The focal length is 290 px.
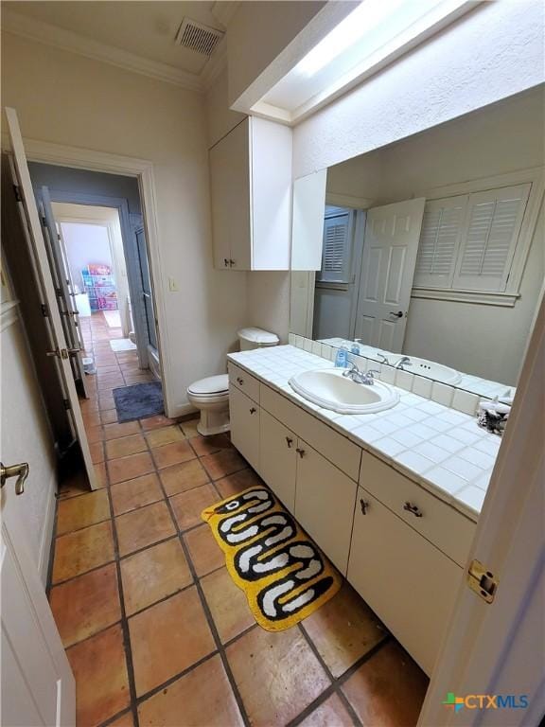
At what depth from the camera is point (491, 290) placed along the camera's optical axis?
3.76ft

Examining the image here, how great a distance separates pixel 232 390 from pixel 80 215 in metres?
5.50

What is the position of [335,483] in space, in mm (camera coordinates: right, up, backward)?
(265, -505, -1241)

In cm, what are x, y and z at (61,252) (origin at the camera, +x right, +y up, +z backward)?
(-240, 127, -336)

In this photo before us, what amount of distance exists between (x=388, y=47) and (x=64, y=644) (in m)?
2.73

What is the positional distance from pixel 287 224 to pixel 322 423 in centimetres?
145

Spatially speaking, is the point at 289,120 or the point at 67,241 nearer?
the point at 289,120

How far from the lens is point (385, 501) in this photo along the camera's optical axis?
1.02 meters

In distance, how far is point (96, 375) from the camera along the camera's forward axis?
3.88 metres

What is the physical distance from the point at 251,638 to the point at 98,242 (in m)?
9.69

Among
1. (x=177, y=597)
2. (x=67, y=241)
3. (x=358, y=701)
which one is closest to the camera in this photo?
(x=358, y=701)

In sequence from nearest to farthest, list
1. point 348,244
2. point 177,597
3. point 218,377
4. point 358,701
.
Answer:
point 358,701 → point 177,597 → point 348,244 → point 218,377

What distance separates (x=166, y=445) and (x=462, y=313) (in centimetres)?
220

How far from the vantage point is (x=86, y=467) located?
73.2 inches

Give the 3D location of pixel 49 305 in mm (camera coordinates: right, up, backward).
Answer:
(-1160, 303, -1532)

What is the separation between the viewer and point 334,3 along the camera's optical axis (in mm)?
995

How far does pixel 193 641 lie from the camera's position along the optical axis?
115 cm

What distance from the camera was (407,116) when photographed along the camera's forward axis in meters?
1.25

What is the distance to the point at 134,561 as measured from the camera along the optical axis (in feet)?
4.79

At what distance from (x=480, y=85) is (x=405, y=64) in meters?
0.37

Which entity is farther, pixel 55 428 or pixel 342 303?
pixel 55 428

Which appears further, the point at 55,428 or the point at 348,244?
the point at 55,428

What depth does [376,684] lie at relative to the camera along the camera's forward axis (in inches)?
41.0
